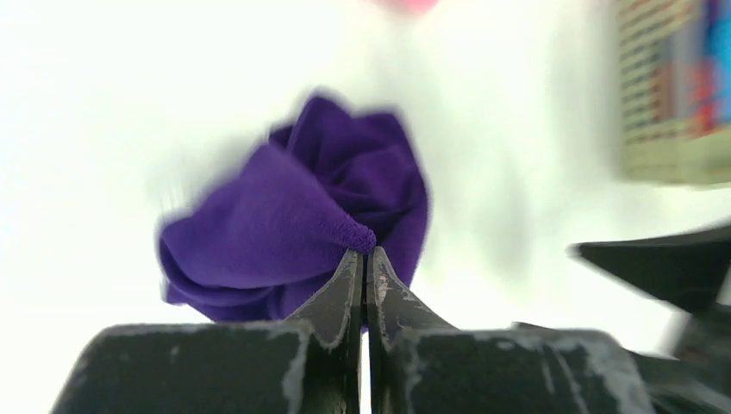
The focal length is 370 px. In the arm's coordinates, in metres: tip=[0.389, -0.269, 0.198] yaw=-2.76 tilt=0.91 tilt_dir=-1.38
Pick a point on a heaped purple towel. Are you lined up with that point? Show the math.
Heaped purple towel: at (293, 233)
Going straight down, the gripper lands at: (319, 230)
Error right in the image ≈ -0.027 m
Error up in the image ≈ 0.005 m
Image right, in the arm's axes = (cos(yaw), sin(yaw)) = (cos(-2.76), sin(-2.76)) = (-0.928, -0.372)
Image up, in the arm's axes = (-sin(yaw), cos(yaw)) = (0.372, -0.928)
Move = error right × image right + error up × image up = -0.027 × (-0.928, -0.372) + 0.005 × (0.372, -0.928) = (0.027, 0.005) m
New position = tip + move = (0.389, -0.269) + (0.027, 0.005) = (0.416, -0.264) m
Length of the move = √(0.027² + 0.005²) = 0.027 m
Lined up (within 0.02 m)? 0.027 ≥ 0.02, so no
